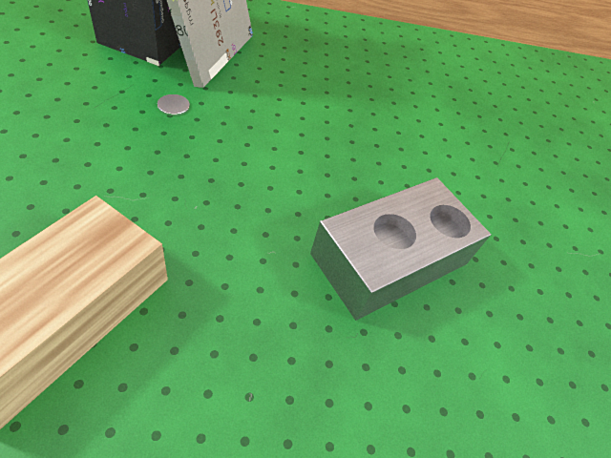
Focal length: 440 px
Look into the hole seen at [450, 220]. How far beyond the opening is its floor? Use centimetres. 1.0 cm.
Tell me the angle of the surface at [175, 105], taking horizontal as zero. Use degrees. 0°.
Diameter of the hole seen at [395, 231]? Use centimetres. 2.5 cm.
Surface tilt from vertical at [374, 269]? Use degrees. 90°.
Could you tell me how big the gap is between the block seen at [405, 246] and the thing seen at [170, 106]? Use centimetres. 15.3 cm.
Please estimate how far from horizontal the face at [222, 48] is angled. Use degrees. 73°.
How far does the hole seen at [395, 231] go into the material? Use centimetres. 1.0 cm.
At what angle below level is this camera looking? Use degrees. 51°.
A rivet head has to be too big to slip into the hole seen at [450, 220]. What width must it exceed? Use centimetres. 2.5 cm.
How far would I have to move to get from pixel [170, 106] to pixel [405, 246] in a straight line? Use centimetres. 20.6 cm.
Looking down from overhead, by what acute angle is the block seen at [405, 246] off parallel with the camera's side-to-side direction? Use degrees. 31°.
